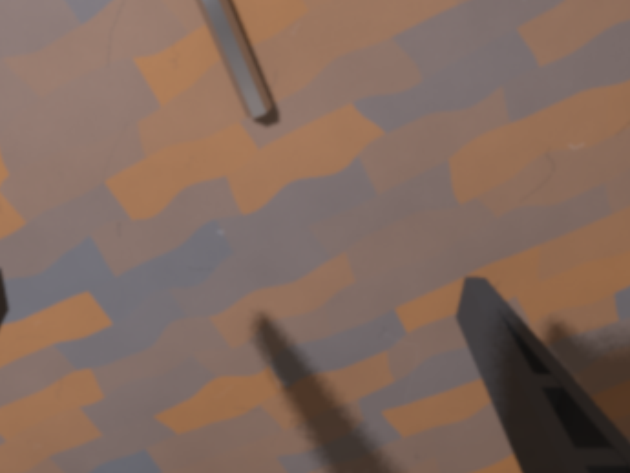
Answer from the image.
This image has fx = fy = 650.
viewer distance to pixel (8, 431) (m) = 0.22
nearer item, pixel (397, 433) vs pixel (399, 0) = pixel (399, 0)
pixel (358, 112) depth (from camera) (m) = 0.18
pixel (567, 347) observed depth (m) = 0.24
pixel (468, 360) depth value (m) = 0.23
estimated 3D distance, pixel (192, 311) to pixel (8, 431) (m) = 0.08
